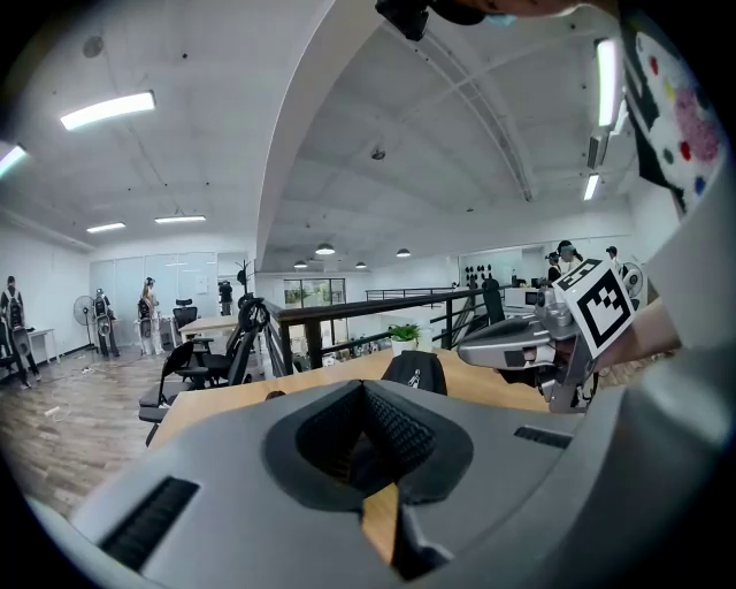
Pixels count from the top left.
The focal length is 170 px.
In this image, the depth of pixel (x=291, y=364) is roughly 821 mm.
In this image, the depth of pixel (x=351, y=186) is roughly 3946 mm.
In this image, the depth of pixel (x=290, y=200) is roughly 4146 mm.
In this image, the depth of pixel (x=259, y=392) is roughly 535 mm.
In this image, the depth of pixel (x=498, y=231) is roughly 5050 mm.
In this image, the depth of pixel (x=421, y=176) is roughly 3593 mm.
